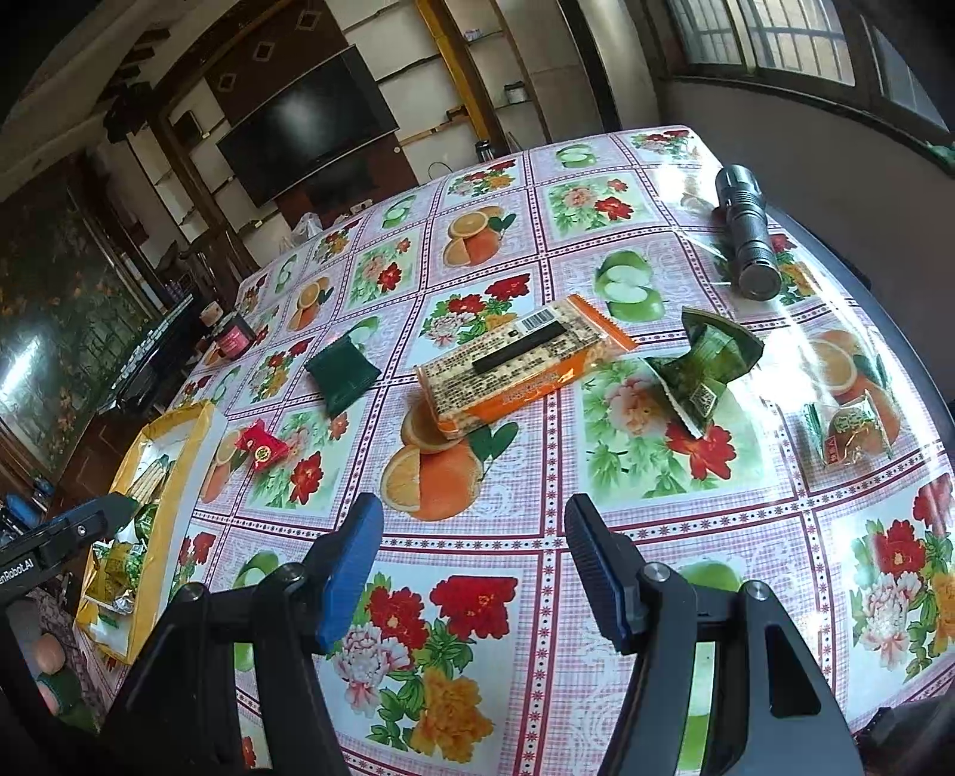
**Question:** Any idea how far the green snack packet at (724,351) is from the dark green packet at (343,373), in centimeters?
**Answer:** They're about 26.2 centimeters apart.

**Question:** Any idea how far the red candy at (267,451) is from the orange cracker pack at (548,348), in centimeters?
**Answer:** They're about 21.8 centimeters apart.

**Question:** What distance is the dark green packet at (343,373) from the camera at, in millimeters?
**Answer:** That's 282 millimeters.

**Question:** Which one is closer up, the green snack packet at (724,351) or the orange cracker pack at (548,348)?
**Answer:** The green snack packet is in front.

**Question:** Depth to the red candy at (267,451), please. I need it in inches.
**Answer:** 9.9 inches or so.

